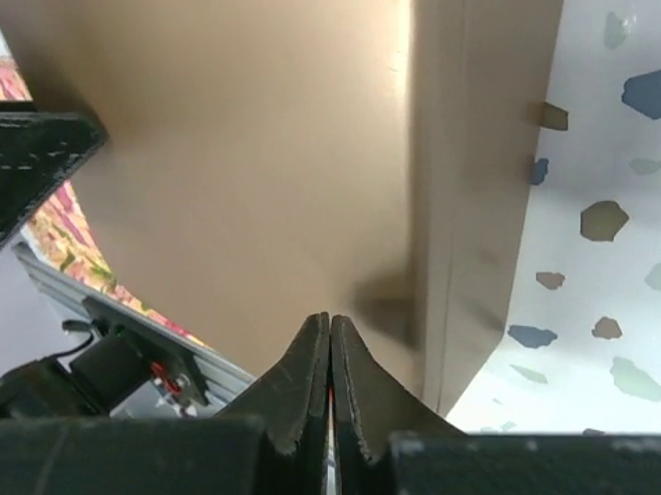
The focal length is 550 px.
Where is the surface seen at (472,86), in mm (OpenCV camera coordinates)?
(30, -33, 113)

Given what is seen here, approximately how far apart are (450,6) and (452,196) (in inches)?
1.64

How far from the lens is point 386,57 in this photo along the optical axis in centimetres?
9.9

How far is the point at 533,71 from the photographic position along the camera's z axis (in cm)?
13.8

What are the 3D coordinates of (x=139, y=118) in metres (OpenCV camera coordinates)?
(-0.059, -0.040, 0.170)

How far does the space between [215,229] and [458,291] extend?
0.258ft

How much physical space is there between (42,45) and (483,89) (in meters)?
0.152

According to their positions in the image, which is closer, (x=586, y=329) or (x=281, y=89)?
(x=281, y=89)

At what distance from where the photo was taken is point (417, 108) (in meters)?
0.102

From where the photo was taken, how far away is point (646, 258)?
0.157 metres

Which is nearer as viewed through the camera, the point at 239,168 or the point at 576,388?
the point at 239,168

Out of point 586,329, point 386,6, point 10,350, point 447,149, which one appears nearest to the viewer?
point 386,6

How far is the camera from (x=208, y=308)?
0.217m

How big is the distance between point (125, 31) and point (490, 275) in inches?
5.00

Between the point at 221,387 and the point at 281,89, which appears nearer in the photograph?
the point at 281,89

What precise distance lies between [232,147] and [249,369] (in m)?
0.110

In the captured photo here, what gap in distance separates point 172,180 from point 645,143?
5.43 inches

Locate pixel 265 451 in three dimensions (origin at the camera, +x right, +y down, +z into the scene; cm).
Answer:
(-0.5, 1.5, 3.9)

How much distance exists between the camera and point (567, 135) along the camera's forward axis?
0.153 meters

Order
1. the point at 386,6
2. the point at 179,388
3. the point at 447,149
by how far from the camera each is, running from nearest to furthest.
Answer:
1. the point at 386,6
2. the point at 447,149
3. the point at 179,388

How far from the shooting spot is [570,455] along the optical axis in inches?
1.27

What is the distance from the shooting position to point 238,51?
0.405 feet

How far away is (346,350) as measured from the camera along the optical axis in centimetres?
11.1
